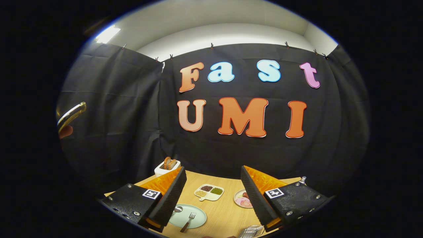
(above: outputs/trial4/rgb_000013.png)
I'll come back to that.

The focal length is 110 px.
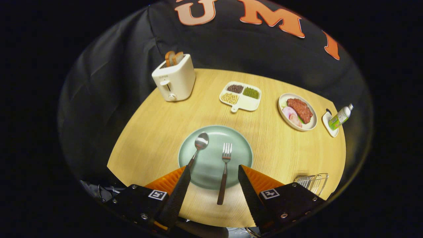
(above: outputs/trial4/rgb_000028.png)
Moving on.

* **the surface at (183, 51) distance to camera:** 25.1 inches
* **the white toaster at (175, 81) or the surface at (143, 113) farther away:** The surface at (143, 113)
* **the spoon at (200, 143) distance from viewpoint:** 12.6 inches
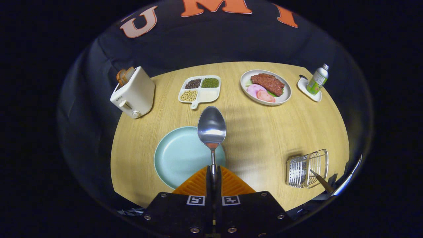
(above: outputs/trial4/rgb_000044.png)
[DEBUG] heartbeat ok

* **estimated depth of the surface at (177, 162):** 11.3 inches
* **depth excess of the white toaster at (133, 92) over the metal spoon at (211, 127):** 5.3 inches
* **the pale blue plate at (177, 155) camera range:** 11.7 inches
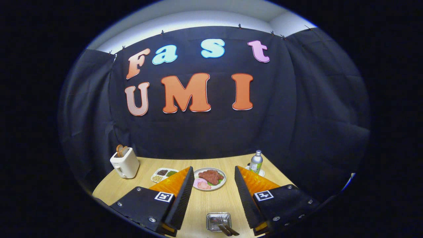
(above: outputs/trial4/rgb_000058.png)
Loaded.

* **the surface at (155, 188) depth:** 3.0 inches
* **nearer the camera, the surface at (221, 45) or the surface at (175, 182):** The surface at (175, 182)
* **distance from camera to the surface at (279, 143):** 32.9 inches
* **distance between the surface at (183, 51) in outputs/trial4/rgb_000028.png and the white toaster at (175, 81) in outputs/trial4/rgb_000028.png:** 22.4 inches
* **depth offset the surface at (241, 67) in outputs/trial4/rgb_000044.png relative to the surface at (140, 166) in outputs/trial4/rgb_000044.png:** 7.3 inches
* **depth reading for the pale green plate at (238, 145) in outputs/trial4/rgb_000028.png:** 12.3 inches
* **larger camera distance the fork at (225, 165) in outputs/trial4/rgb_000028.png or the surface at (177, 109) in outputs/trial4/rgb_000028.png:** The surface at (177, 109) in outputs/trial4/rgb_000028.png
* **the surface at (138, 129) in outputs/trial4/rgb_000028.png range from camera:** 15.0 inches
